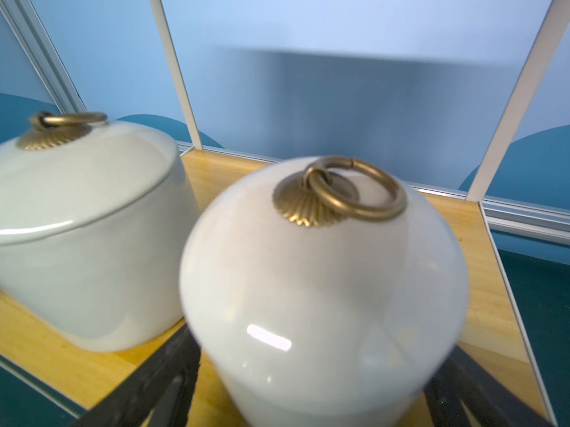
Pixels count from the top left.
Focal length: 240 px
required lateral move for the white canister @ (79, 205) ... left
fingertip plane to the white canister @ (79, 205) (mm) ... 11
